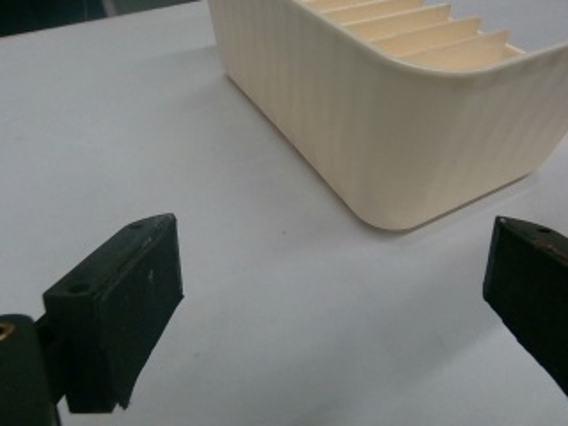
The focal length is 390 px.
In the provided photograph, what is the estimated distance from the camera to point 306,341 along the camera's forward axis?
21.9 centimetres

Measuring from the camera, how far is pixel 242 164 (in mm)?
325

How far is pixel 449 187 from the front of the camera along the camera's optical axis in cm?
26.0

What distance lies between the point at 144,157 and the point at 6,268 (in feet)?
0.423

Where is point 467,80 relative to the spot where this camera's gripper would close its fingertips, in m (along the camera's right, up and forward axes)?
(0.078, 0.073, 0.074)

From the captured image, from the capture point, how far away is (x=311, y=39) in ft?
0.799

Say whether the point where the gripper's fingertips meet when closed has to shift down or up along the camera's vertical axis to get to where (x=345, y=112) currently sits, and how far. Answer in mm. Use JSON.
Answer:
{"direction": "up", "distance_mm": 71}

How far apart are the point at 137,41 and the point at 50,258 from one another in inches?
12.99

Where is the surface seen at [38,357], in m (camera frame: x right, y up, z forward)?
(-0.036, -0.021, 0.057)

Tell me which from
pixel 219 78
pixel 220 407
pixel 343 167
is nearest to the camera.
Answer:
pixel 220 407

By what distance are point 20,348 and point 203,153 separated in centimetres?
28.5

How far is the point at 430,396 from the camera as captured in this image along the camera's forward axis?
0.200m

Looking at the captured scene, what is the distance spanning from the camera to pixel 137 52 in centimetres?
45.7

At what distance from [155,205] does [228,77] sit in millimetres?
199

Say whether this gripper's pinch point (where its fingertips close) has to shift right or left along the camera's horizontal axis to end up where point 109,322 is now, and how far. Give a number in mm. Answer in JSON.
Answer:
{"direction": "left", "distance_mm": 44}

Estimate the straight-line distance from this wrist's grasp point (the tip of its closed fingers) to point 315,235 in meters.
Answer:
0.162

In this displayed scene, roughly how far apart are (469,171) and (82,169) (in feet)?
0.958

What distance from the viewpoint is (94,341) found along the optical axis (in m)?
0.067

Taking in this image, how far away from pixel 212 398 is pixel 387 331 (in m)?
0.105

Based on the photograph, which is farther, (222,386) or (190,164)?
(190,164)

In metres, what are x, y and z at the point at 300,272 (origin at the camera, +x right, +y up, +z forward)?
(0.011, -0.039, 0.252)

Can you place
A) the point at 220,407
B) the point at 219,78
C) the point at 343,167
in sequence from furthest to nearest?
the point at 219,78 > the point at 343,167 > the point at 220,407

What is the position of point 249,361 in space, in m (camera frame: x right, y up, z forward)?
(-0.019, -0.081, 0.210)

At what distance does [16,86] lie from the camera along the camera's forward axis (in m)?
0.398

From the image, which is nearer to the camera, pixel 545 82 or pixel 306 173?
pixel 545 82

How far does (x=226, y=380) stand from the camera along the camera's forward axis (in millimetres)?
202
